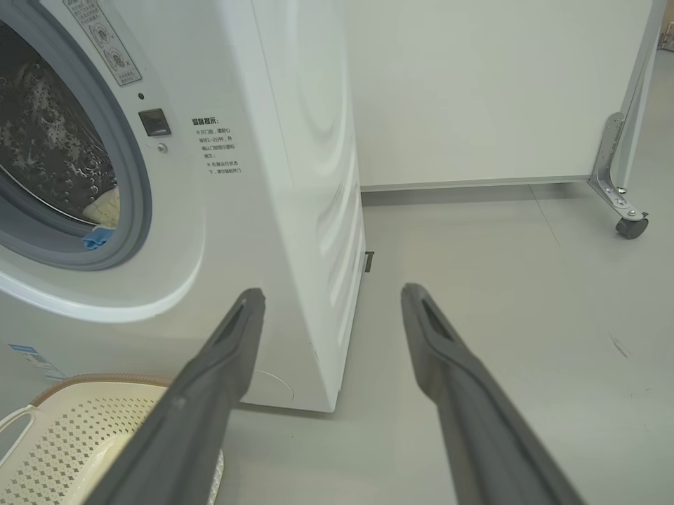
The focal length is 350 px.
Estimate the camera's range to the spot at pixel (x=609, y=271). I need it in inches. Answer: 27.8 inches
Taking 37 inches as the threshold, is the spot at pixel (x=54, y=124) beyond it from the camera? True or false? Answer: False
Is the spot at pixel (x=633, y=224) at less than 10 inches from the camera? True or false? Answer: False
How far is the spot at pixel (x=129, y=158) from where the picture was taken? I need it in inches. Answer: 12.5 inches
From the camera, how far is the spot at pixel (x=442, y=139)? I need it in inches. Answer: 33.5 inches
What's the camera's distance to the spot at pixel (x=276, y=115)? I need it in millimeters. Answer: 295 millimeters
